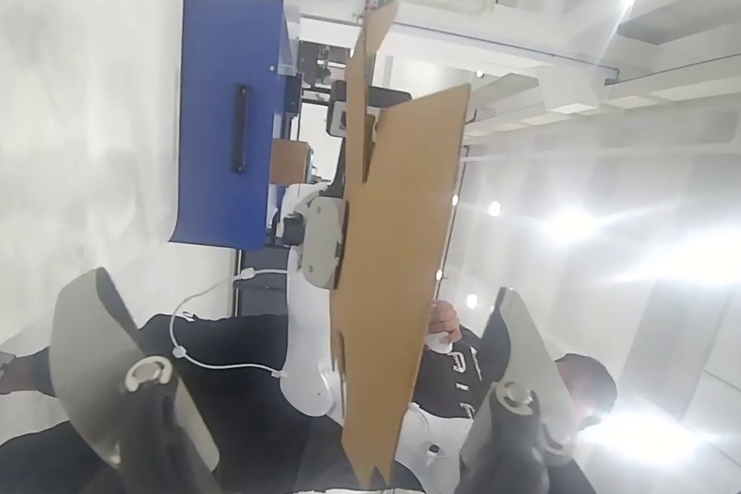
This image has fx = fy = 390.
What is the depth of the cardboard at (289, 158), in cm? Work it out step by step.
Actual span ≈ 8.5 cm
Endpoints: (285, 185), (292, 140)
Span in the image = √((292 - 285)² + (185 - 140)²) = 46 px
Distance from the camera = focal length × actual span / span in the image = 390 × 8.5 / 46 = 72.1 cm
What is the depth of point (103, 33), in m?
0.368
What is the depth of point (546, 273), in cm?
637.5
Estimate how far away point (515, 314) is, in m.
0.118
